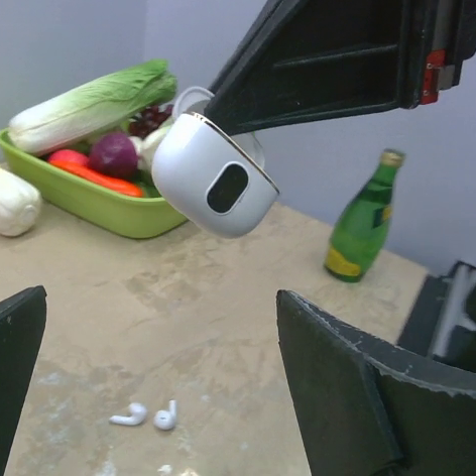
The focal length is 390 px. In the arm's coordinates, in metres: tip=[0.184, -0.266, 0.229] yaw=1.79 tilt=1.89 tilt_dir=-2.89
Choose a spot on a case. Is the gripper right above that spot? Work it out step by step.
Case: pixel (213, 179)
Spot straight below the gripper: below the picture
Offset right in the picture ≈ 0.015 m
Offset up in the picture ≈ 0.016 m
Picture right, in the arm's axes = (cos(yaw), sin(yaw)) = (cos(1.79), sin(1.79)) = (-0.217, 0.976)
Picture up, in the arm's axes = (-sin(yaw), cos(yaw)) = (-0.976, -0.217)
Move = offset right · picture right + offset up · picture up = 0.015 · (-0.217, 0.976) + 0.016 · (-0.976, -0.217) = (-0.019, 0.011) m
Target = tip + move = (0.184, -0.266) + (-0.019, 0.011) = (0.165, -0.255) m
Length of the move = √((-0.019)² + 0.011²) = 0.022 m
Lined up (within 0.02 m)? 0.022 ≥ 0.02, so no
